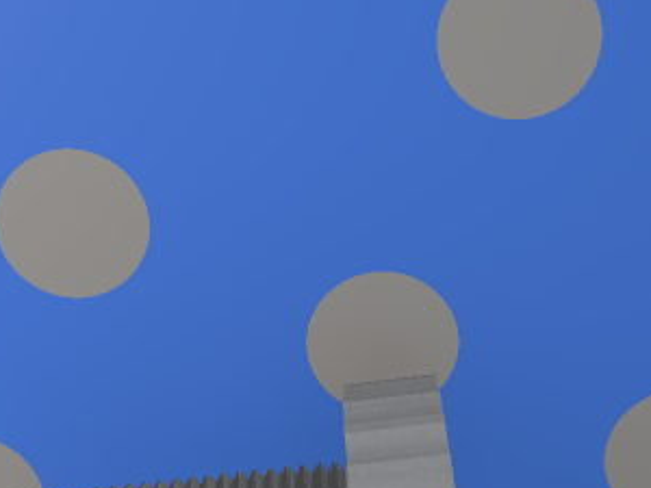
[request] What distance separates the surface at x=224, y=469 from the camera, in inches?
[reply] 5.5 inches.
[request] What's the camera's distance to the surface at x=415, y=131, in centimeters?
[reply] 12.5 centimeters.
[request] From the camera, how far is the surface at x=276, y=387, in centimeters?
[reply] 13.6 centimeters.
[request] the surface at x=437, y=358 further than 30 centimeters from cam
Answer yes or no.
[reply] No.
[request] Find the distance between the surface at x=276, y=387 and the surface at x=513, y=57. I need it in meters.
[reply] 0.051 meters.
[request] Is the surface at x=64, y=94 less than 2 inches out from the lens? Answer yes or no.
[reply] No.
